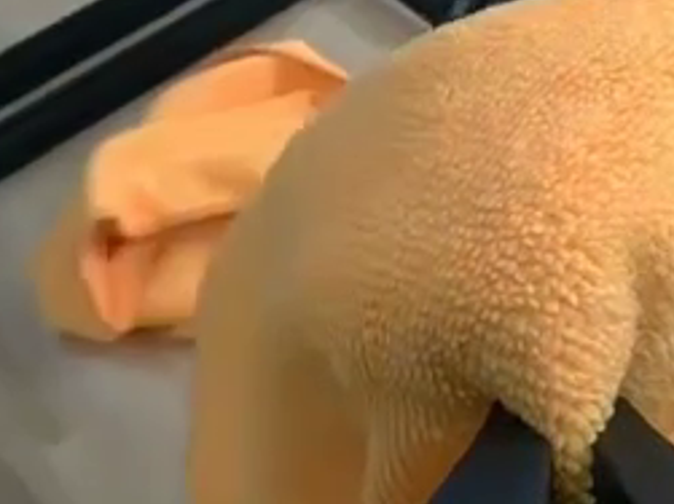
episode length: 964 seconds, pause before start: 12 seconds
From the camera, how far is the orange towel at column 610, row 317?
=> The orange towel at column 610, row 317 lies at roughly 92 mm from the camera.
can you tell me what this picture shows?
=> a dark gripper is pinching a fluffy orange-tan cloth up close, with another crumpled orange cloth lying on a grey surface behind it.
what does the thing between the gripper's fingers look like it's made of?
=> it looks like a soft, nubbly terry fabric.
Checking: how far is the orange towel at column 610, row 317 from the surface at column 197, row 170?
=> The orange towel at column 610, row 317 and the surface at column 197, row 170 sit about 384 mm from each other.
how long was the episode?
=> it was 964 seconds long.
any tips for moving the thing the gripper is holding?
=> keep a firm pinch on it and lift it slowly so the loose part doesn't drag or snag.
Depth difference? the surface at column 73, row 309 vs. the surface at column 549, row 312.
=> In this image, the surface at column 73, row 309 is behind the surface at column 549, row 312 by roughly 358 mm.
